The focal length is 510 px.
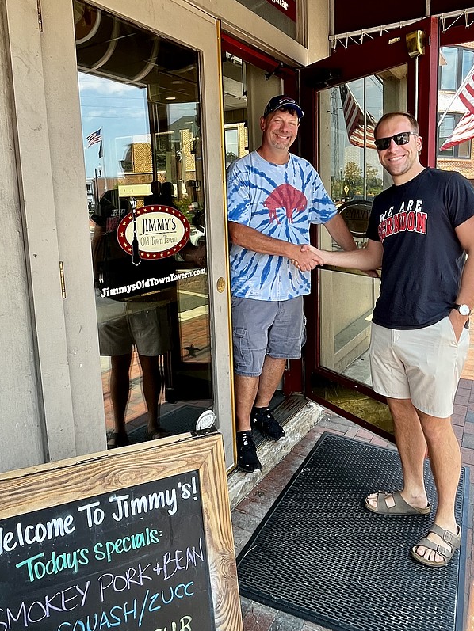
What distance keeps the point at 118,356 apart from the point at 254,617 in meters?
1.17

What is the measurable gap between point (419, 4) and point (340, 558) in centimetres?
335

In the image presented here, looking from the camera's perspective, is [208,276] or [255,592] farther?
[208,276]

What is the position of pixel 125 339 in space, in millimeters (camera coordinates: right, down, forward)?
(-478, 101, 2207)

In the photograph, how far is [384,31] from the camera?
3.35 metres

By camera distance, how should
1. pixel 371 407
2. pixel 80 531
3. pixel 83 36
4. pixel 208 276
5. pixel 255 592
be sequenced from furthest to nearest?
pixel 371 407 > pixel 208 276 > pixel 255 592 > pixel 83 36 > pixel 80 531

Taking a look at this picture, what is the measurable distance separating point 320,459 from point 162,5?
8.54 feet

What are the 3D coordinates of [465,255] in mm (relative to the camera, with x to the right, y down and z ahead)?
(1031, -273, 2313)

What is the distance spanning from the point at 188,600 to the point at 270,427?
1.82 m

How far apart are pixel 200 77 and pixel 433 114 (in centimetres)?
117

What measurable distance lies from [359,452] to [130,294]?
1955 mm

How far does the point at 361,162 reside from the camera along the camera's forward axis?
3.22 m

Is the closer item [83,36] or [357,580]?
[83,36]

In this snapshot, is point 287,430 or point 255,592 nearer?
point 255,592

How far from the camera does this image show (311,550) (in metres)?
2.41

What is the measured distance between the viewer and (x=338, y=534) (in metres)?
2.51

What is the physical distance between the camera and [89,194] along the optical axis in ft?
6.07

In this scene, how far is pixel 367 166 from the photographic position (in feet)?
10.4

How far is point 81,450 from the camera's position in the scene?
1845 millimetres

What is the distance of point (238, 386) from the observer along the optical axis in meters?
2.90

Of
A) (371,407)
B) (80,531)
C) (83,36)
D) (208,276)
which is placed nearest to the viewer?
(80,531)

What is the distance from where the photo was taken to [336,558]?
92.6 inches

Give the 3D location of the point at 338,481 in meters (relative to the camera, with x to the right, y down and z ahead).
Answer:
(0.59, 0.96, 2.98)
